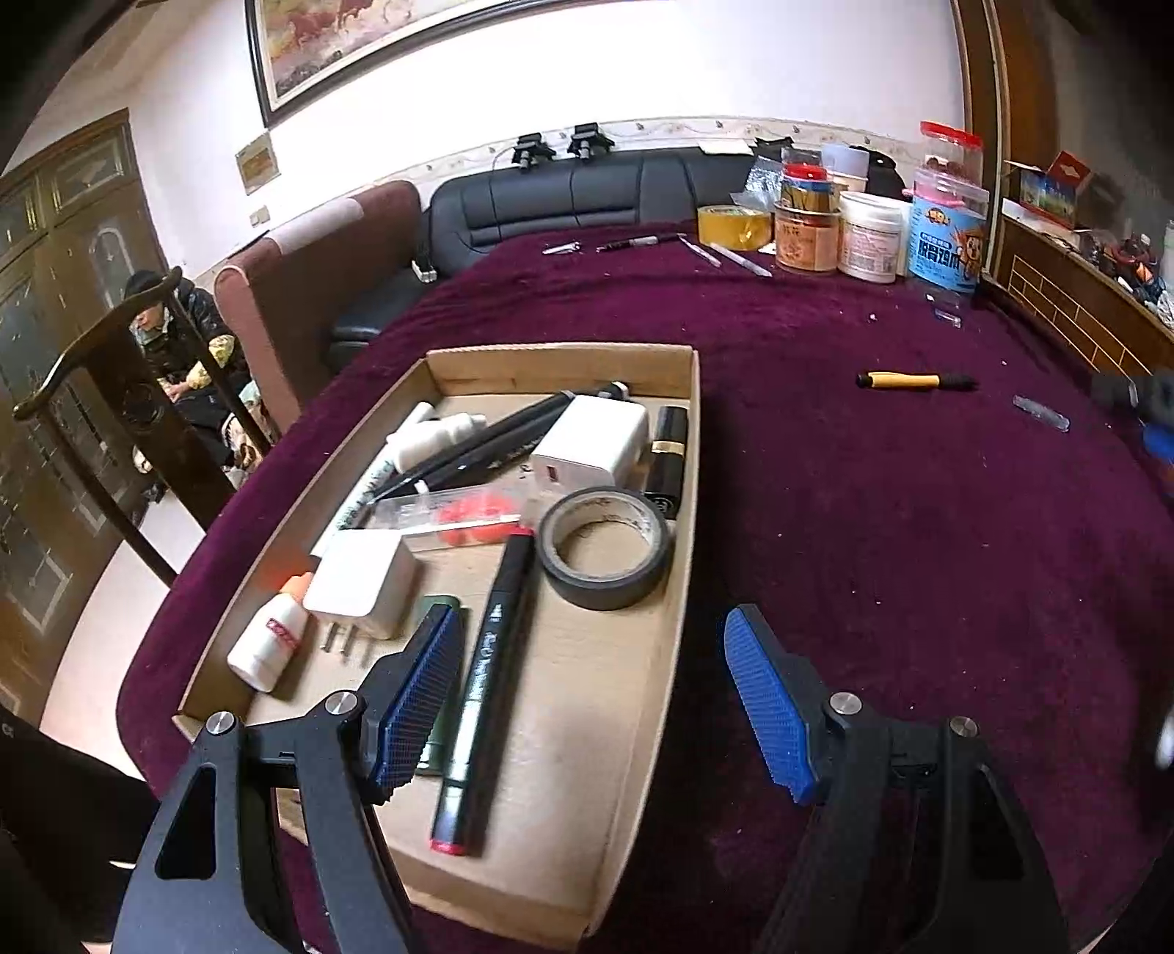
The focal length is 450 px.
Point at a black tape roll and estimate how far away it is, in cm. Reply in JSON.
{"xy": [596, 505], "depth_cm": 21.2}
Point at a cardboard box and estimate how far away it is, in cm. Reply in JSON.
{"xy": [596, 674], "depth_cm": 16.6}
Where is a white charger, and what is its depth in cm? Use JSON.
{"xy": [593, 445], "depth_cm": 22.1}
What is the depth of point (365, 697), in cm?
7.3
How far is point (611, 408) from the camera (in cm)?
24.1
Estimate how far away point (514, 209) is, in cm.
129.5
